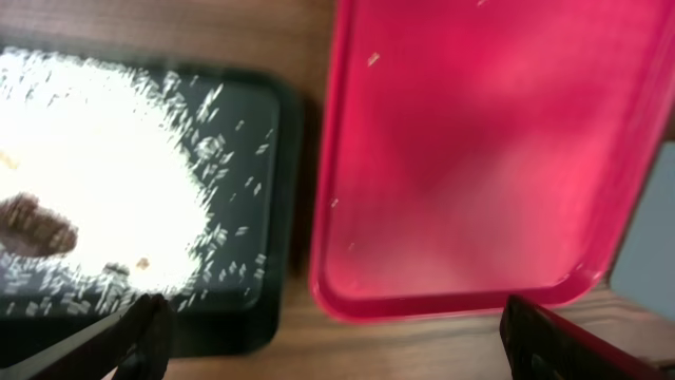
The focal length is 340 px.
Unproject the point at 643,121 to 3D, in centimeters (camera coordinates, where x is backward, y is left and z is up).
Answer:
(-30.2, -27.2, 6.2)

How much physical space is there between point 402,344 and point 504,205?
0.514ft

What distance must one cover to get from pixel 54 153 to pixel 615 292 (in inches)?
20.44

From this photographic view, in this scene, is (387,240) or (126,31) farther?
(387,240)

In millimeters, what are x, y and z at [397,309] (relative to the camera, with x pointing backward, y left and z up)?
(-294, -50, -102)

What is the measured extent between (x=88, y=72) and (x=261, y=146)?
4.08 inches

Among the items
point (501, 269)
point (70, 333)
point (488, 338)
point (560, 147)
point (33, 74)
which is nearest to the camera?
point (33, 74)

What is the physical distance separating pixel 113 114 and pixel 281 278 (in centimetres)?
14.9

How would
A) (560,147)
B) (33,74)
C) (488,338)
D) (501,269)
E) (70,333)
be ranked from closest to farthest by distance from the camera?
(33,74) → (70,333) → (560,147) → (501,269) → (488,338)

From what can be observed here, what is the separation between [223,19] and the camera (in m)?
0.202

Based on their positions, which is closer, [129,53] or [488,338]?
[129,53]

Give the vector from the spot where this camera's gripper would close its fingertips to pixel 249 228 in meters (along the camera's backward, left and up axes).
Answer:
(-0.149, 0.062, 0.007)

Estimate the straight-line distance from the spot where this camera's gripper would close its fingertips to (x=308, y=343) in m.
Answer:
0.218

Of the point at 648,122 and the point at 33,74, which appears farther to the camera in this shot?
the point at 648,122

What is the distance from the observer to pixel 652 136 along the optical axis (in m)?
0.303

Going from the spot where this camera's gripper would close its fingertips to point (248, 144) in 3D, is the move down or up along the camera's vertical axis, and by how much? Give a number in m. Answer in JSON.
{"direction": "up", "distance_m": 0.065}

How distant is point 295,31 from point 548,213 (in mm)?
269

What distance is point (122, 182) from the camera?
212mm

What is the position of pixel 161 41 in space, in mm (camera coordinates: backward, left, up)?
(-198, 103, 87)

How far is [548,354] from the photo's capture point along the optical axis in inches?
2.94

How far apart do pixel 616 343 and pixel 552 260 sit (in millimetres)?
179

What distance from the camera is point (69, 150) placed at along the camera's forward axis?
0.653 ft

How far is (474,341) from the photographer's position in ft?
1.115

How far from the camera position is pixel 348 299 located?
28.4 cm

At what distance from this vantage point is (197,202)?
0.748ft

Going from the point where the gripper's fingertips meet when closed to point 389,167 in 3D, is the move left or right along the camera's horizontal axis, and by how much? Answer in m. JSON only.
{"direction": "right", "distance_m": 0.039}

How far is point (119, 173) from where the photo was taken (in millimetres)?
210
